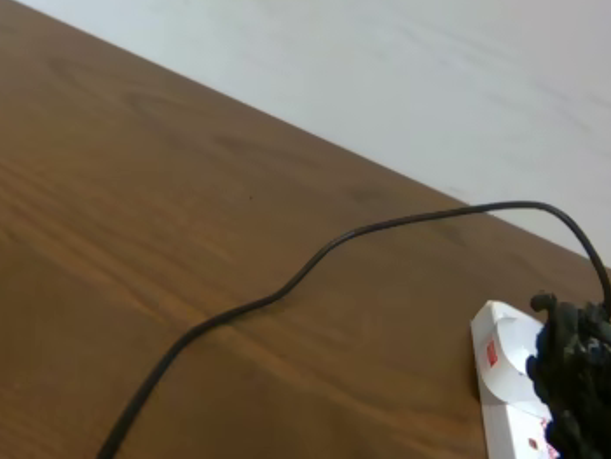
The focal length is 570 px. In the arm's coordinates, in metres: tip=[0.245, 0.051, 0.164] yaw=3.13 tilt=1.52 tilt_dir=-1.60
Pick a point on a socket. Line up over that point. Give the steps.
Socket: at (508, 383)
Where the gripper would land: below the image
Gap right in the image ≈ 0.206 m
Gap up in the image ≈ 0.163 m
Image right, in the arm's axes = (cos(yaw), sin(yaw)) = (cos(3.13), sin(3.13)) = (-1.000, 0.012)
Image up, in the arm's axes = (-sin(yaw), cos(yaw)) = (-0.012, -1.000)
Move = gap right × image right + gap up × image up = 0.206 × (-1.000, 0.012) + 0.163 × (-0.012, -1.000) = (-0.208, -0.161) m
Goal = tip + move = (0.245, 0.051) + (-0.208, -0.161) = (0.037, -0.110) m
Length of the move = √((-0.208)² + (-0.161)²) = 0.263 m
Lined up to begin with (within 0.02 m)? 0.263 ≥ 0.02, so no
